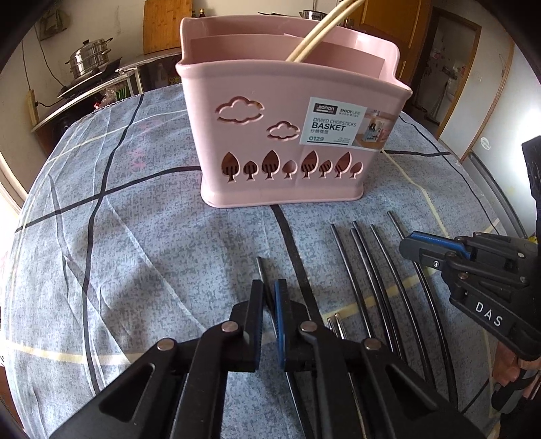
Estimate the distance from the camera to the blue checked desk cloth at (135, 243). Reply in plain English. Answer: In camera coordinates, the blue checked desk cloth at (135, 243) has a depth of 13.2cm.
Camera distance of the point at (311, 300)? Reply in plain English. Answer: The point at (311, 300) sits 12.3cm from the camera.
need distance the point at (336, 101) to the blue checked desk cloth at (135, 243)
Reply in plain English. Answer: The segment joining the point at (336, 101) and the blue checked desk cloth at (135, 243) has a length of 16.4cm.
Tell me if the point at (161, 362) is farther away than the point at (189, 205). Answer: No
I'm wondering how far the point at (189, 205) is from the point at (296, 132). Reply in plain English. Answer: The segment joining the point at (296, 132) and the point at (189, 205) has a length of 9.8cm.
